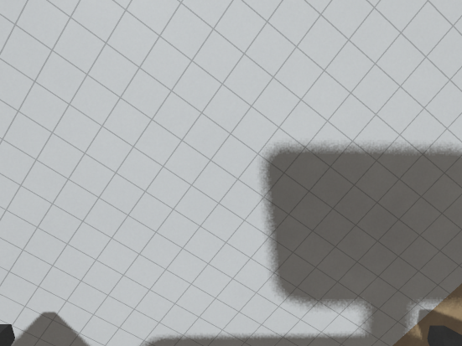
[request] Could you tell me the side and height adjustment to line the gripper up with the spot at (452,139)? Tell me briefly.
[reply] Adjust 59 mm right and 45 mm up.
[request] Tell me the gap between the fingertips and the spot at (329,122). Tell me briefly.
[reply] roughly 59 mm
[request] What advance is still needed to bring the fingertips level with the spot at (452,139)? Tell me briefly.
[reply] It's 18 mm.
